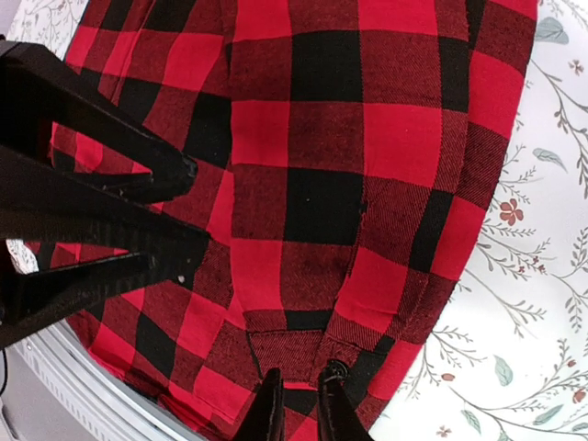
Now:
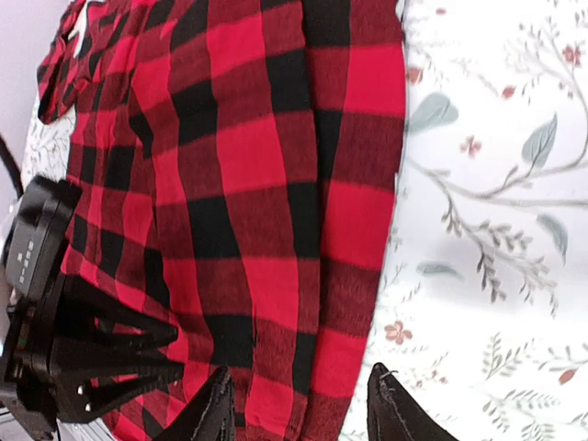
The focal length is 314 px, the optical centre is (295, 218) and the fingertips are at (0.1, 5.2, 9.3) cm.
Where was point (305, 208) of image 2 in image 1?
[456, 62]
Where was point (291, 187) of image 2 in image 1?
[443, 40]
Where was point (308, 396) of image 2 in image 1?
[429, 273]
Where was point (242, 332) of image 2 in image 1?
[343, 193]
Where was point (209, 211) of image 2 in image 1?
[330, 47]
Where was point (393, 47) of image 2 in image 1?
out of view
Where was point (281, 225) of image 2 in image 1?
[429, 72]
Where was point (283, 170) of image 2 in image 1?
[435, 25]
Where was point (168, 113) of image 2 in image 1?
out of view
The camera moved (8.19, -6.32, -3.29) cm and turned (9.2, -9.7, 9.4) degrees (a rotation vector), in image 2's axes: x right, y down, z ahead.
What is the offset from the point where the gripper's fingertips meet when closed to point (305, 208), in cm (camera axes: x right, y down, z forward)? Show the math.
Match in image 1: (456, 62)
Lens distortion: too large to triangulate
Estimated depth ≈ 15.5 cm
Right of the camera = (x − centre x) × depth / focal length = (305 − 295) × 15.5 / 314 = 0.5 cm
Down from the camera = (y − centre y) × depth / focal length = (208 − 218) × 15.5 / 314 = -0.5 cm
Offset = (right, down, depth) − fingertips = (0.5, -0.5, 15.5) − (0.1, 5.2, 9.3) = (0.4, -5.7, 6.2) cm
Would closing now pinch that exact spot? no
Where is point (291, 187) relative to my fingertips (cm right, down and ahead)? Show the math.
Match in image 1: (443, 40)
Lens distortion: too large to triangulate
Estimated depth ≈ 15.8 cm
Right of the camera = (x − centre x) × depth / focal length = (291 − 295) × 15.8 / 314 = -0.2 cm
Down from the camera = (y − centre y) × depth / focal length = (187 − 218) × 15.8 / 314 = -1.6 cm
Offset = (right, down, depth) − fingertips = (-0.2, -1.6, 15.8) − (0.1, 5.2, 9.3) = (-0.3, -6.8, 6.5) cm
Would closing now pinch that exact spot? no
